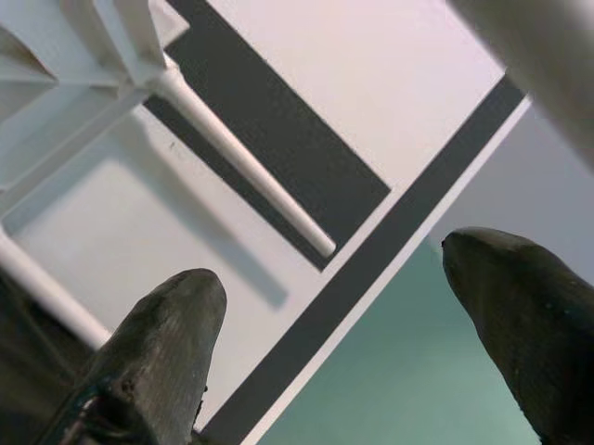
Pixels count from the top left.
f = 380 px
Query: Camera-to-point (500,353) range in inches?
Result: 3
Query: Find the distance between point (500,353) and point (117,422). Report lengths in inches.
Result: 3
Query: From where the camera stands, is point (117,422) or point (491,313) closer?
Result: point (117,422)
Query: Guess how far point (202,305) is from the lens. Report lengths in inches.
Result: 3
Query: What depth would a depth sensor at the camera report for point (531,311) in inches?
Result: 3
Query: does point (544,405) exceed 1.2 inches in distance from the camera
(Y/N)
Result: Y
